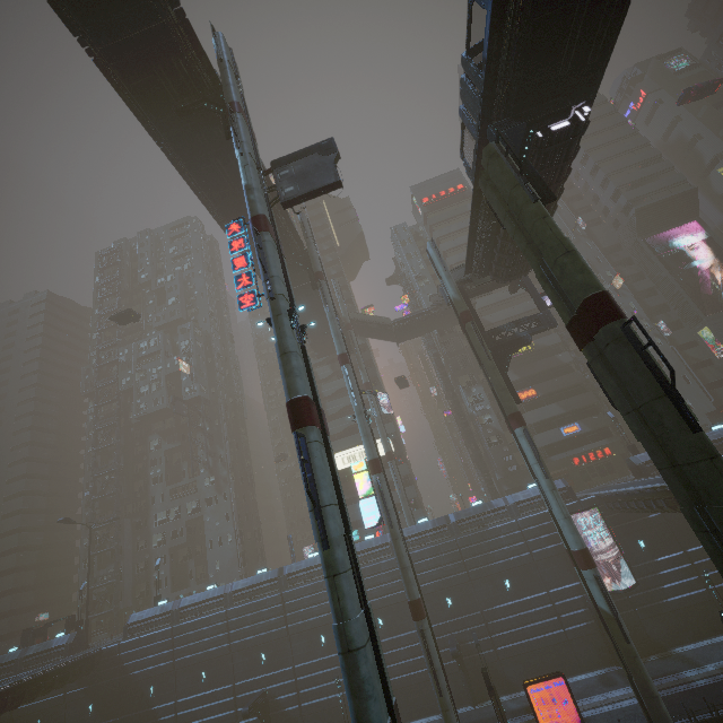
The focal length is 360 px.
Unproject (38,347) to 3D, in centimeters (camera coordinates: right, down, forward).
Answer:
(-6792, -297, 7612)

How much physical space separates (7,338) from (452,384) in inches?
3692

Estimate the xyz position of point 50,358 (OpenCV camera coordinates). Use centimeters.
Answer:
(-6565, -60, 7625)

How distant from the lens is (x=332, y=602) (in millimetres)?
9922

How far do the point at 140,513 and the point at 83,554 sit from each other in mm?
10525

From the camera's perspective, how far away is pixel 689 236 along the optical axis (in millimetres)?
56594

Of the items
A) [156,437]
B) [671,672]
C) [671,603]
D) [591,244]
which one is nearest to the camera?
[671,672]

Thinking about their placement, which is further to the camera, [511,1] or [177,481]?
[177,481]

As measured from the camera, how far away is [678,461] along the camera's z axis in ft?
33.4

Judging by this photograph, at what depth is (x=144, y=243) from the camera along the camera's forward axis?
79.0 m

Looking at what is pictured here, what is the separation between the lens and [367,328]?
172 ft

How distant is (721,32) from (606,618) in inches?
4713

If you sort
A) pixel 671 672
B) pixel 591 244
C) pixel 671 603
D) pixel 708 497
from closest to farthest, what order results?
1. pixel 708 497
2. pixel 671 672
3. pixel 671 603
4. pixel 591 244

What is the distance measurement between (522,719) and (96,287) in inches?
3810

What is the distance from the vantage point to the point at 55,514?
66.6m

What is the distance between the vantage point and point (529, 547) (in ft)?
109

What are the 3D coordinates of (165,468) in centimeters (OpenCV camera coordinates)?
(-3214, 1751, 5928)

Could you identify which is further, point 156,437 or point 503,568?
point 156,437

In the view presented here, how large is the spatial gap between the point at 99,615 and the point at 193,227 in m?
71.1

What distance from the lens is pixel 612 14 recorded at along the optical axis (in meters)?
13.8

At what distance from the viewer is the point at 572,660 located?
2983 centimetres

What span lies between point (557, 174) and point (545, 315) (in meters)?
13.0
